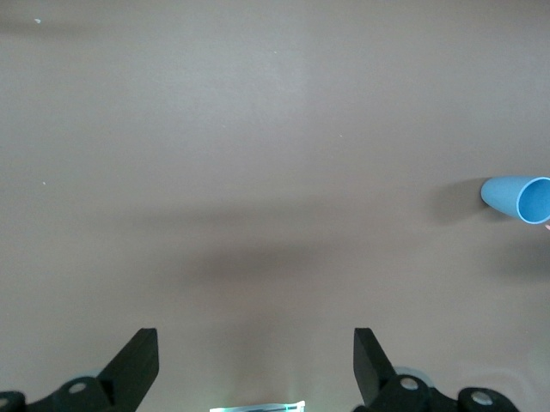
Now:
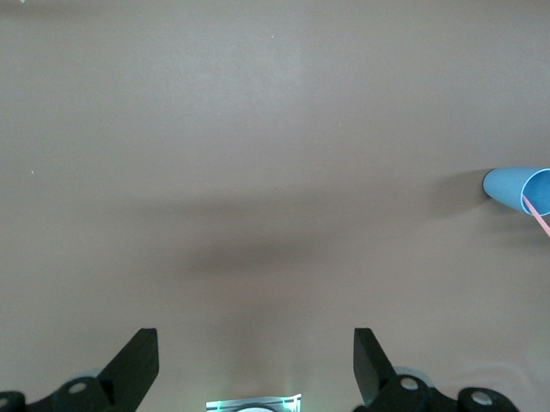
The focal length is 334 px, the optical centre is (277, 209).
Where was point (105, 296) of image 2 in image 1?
[112, 304]
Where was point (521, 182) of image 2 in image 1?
[517, 190]
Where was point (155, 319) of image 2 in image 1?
[158, 325]
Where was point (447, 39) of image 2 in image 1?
[443, 54]
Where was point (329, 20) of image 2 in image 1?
[330, 36]
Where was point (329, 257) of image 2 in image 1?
[331, 265]
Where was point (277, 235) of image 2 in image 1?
[280, 243]
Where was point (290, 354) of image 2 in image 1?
[293, 361]
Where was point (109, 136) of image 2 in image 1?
[118, 148]
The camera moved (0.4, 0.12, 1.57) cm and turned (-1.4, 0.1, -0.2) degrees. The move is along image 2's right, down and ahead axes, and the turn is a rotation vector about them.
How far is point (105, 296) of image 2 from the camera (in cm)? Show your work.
In image 1: (112, 304)
Lens distortion: small
Corrected for the turn = (112, 304) rotated by (1.4, -0.1, 0.2) degrees = (112, 295)
Parallax in x = 112 - 105 = 7 px, too small to triangulate
Depth by eye ~ 59.4 cm
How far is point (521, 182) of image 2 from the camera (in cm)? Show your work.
In image 1: (517, 190)
Lens distortion: small
Corrected for the turn = (517, 190) rotated by (1.4, -0.1, 0.2) degrees = (517, 183)
Parallax in x = 517 - 521 = -4 px, too small to triangulate
Depth by eye ~ 51.5 cm
